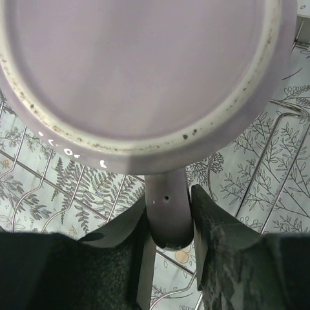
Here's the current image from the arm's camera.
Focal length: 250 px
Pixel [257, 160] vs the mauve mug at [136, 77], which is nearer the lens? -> Of the mauve mug at [136, 77] and pixel [257, 160], the one nearer the lens is the mauve mug at [136, 77].
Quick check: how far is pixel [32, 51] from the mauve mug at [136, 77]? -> The direct distance between pixel [32, 51] and the mauve mug at [136, 77] works out to 3.5 centimetres.
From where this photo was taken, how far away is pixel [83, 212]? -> The range from the camera to pixel [83, 212] is 26.9 centimetres.
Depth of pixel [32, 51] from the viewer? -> Pixel [32, 51] sits 8.5 centimetres from the camera.
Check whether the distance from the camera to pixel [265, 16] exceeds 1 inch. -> Yes.
